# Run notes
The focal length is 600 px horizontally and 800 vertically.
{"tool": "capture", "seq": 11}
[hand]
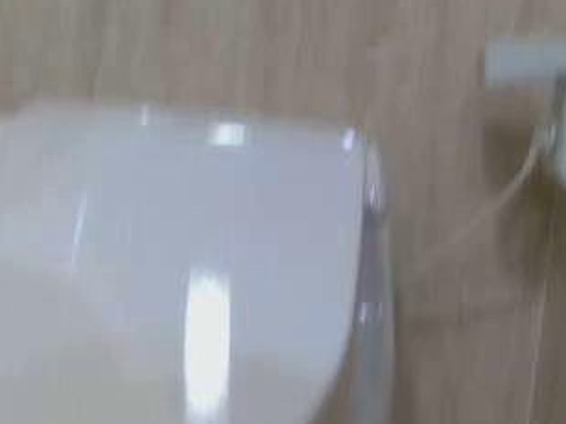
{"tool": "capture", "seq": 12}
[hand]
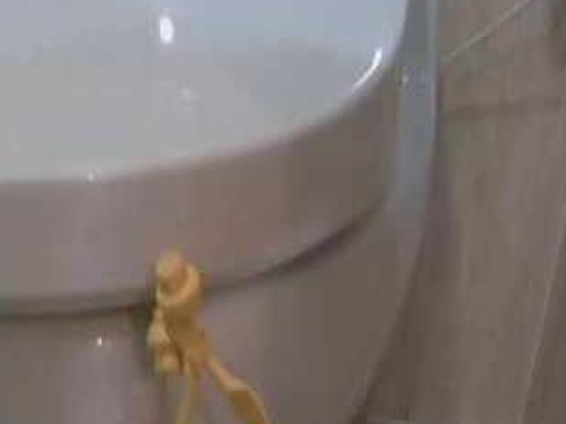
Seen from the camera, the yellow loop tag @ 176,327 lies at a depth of nine inches.
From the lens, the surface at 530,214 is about thirty-four inches away.
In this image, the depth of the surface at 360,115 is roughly twelve inches.
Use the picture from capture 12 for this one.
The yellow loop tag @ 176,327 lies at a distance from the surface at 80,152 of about two inches.
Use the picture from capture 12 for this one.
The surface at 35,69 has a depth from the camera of twelve inches.
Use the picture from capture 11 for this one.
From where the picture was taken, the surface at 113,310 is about fifteen inches away.
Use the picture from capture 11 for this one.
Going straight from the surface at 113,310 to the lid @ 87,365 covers two inches.
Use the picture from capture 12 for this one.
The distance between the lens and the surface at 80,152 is nine inches.
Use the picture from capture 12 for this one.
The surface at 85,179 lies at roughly eight inches from the camera.
